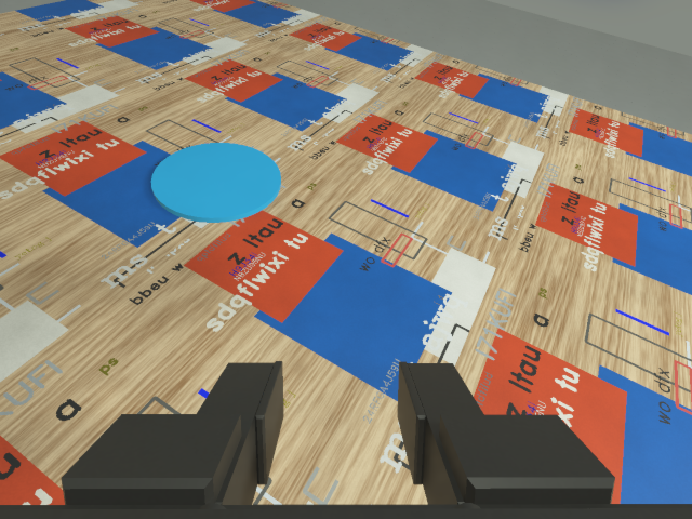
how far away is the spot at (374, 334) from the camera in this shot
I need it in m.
0.214 metres
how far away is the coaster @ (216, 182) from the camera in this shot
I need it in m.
0.279 metres
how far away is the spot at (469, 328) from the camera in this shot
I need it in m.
0.224 metres
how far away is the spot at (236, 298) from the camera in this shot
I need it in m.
0.219 metres
